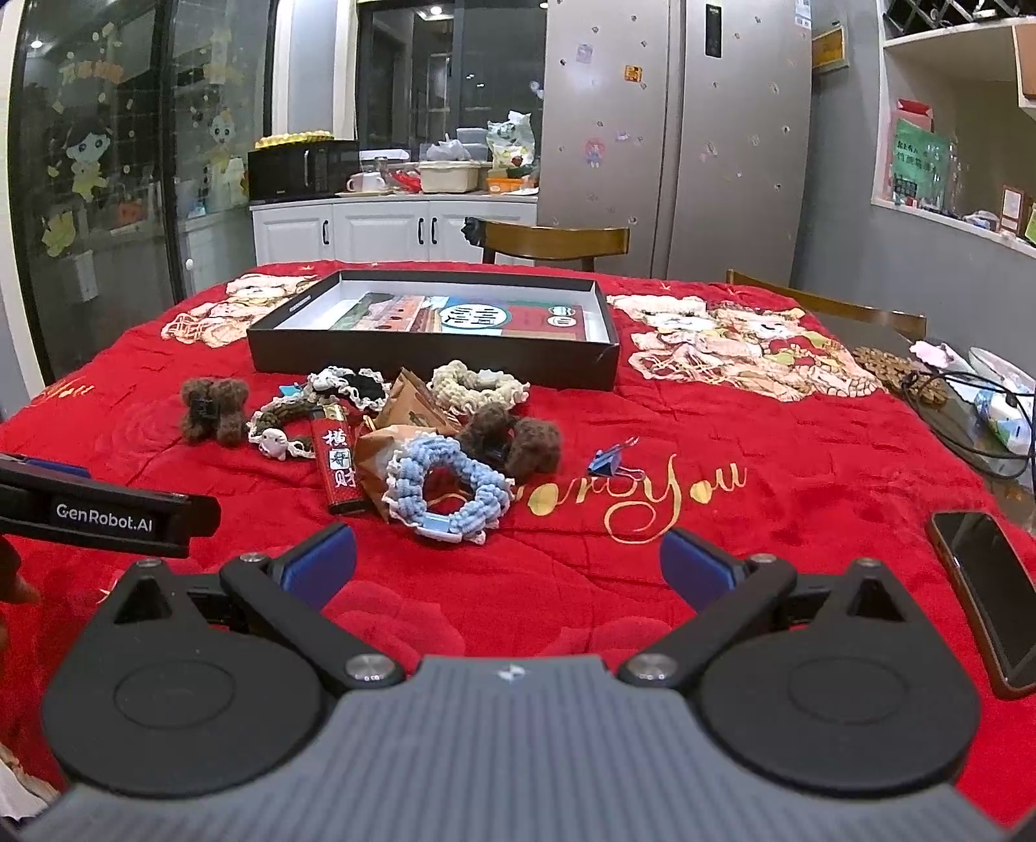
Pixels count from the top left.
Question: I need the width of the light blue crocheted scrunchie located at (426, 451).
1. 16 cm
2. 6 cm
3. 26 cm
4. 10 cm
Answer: 2. 6 cm

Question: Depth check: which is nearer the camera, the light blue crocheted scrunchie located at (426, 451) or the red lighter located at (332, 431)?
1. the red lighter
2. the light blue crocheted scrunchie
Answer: 2. the light blue crocheted scrunchie

